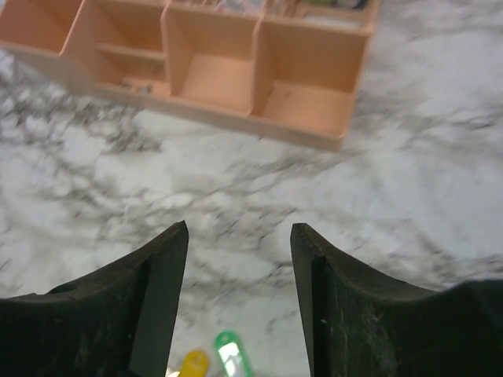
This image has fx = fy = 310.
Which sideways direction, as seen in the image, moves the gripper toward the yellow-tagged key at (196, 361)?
left
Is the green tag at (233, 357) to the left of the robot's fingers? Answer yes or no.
yes
